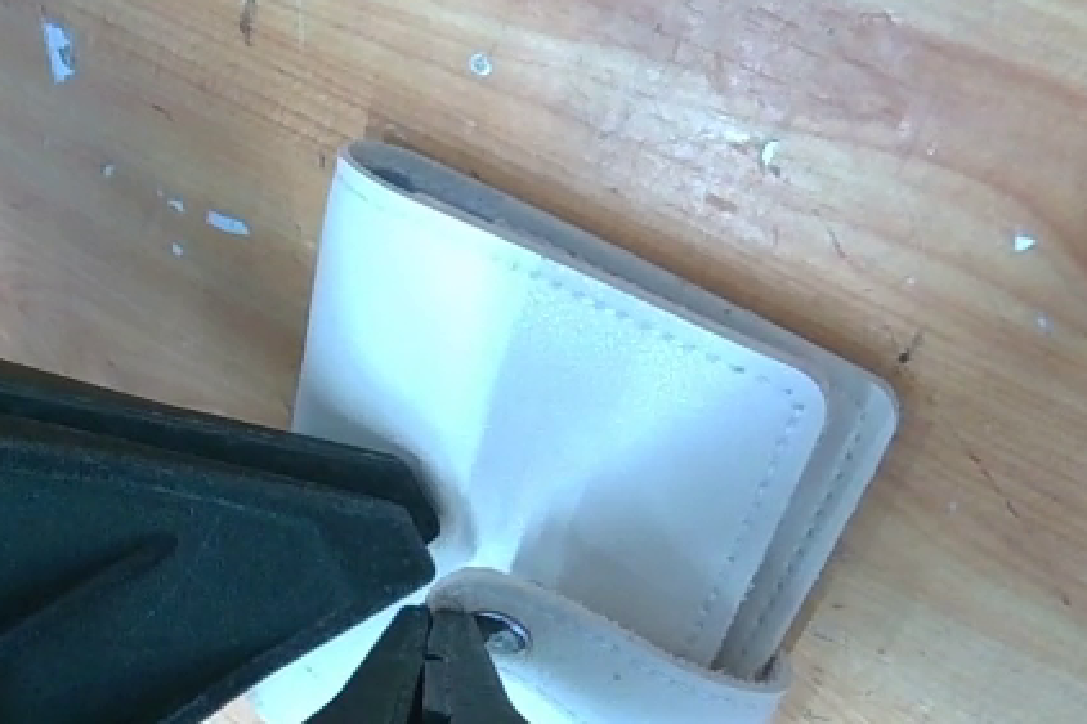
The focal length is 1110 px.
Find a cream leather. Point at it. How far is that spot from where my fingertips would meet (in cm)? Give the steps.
Where the fingertips would meet: at (436, 637), depth: about 14.9 cm
Cream leather: at (640, 439), depth: about 14.0 cm
Ahead = object depth - fingertip depth = 14.0 - 14.9 = -0.9 cm
Right of the fingertips: about 2.6 cm
Down from the fingertips: about -2.6 cm
Distance = sqrt(ahead^2 + right^2 + down^2) = sqrt((-0.9)^2 + 2.6^2 + (-2.6)^2) = 3.8 cm
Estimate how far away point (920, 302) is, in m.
0.126
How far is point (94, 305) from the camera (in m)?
0.202
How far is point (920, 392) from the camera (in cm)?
13.0
